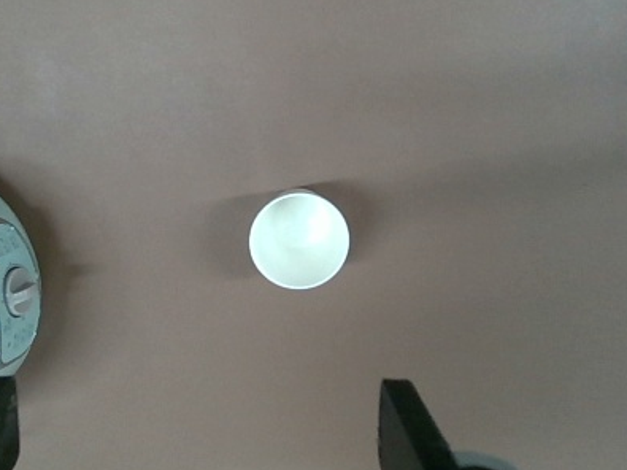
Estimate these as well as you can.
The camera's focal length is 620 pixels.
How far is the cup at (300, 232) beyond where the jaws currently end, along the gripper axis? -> 38.7 centimetres
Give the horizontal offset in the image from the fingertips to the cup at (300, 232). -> 6.7 centimetres right
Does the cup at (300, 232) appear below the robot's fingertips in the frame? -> no
